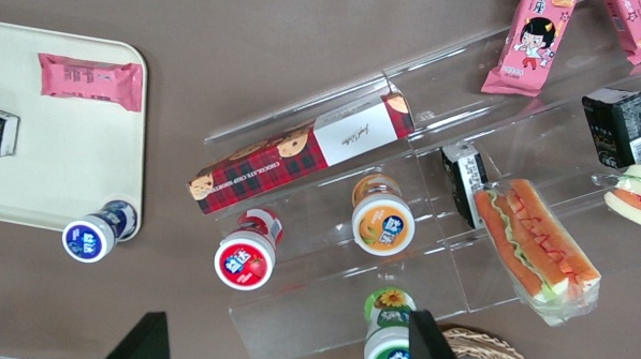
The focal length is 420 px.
(1) In the image, to move the green-lidded cup at (390, 355) to the red-lidded cup at (245, 260), is the direction down or up?
Solution: up
(2) Right or left? Which way must the chunkier orange-faced sandwich at (533, 249) be moved for it to appear horizontally centred in the photo?
Solution: left
(3) To withdraw sideways from the orange-lidded cup at (383, 228), should the gripper move to the left or to the right?
Solution: left
(4) Judging by the photo, is the red-lidded cup at (245, 260) more to the left or more to the right than the chunkier orange-faced sandwich at (533, 249)?
Solution: left
(5) Would the gripper's fingertips be short of the orange-lidded cup at (383, 228) after a 0.34m push forward? (Y/N)
Solution: N
